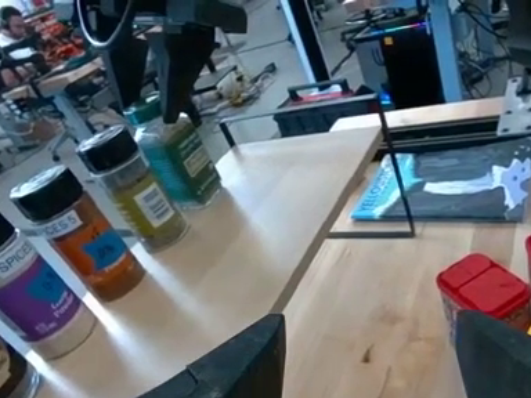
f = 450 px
Operator: Counting pixel columns from the left edge, does the black-lidded orange jar come before the middle column?
Robot: Yes
Operator: From the camera's view, is it false that the black-lidded orange jar is to the left of the gripper?
Robot: No
